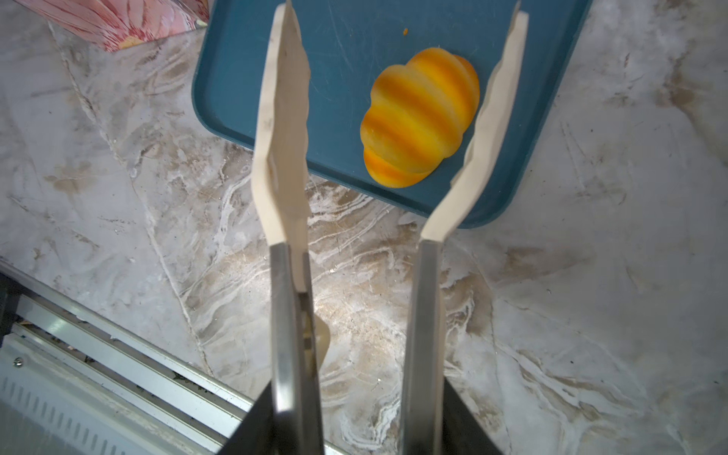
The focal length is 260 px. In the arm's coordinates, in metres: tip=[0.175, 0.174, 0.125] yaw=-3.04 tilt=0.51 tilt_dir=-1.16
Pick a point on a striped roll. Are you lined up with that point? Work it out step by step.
Striped roll: pixel (419, 117)
Spot straight below the gripper: (384, 295)
Gap right in the picture ≈ 0.024 m
Gap up in the picture ≈ 0.111 m
Picture right, in the arm's axes = (cos(yaw), sin(yaw)) = (cos(-3.04), sin(-3.04)) = (-0.995, -0.101)
Picture up, in the arm's axes = (-sin(yaw), cos(yaw)) = (0.101, -0.995)
Move = gap right × picture right + gap up × picture up = 0.024 × (-0.995, -0.101) + 0.111 × (0.101, -0.995) = (-0.013, -0.113) m
Goal = tip + move = (0.175, 0.174) + (-0.013, -0.113) = (0.162, 0.061) m
Length of the move = √((-0.013)² + (-0.113)²) = 0.114 m
Lined up (within 0.02 m)? 0.114 ≥ 0.02, so no
